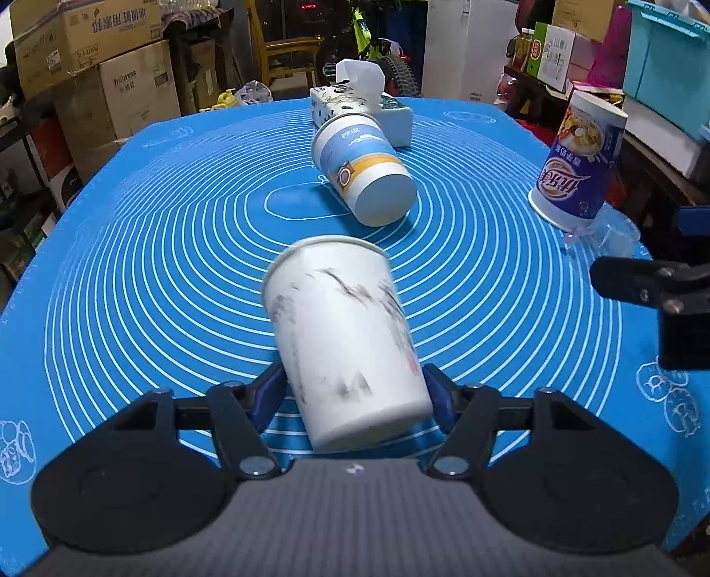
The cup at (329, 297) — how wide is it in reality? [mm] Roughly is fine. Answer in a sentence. From the image, the width of the cup at (329, 297) is estimated at 52 mm.
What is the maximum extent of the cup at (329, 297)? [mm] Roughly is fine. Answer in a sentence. The real-world length of the cup at (329, 297) comes to approximately 87 mm.
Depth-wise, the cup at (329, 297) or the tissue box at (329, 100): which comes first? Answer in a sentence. Between the cup at (329, 297) and the tissue box at (329, 100), the one that comes first in depth is the cup.
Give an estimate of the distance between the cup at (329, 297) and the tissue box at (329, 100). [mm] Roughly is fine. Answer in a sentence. distance from the cup at (329, 297) to the tissue box at (329, 100) is roughly 305 mm
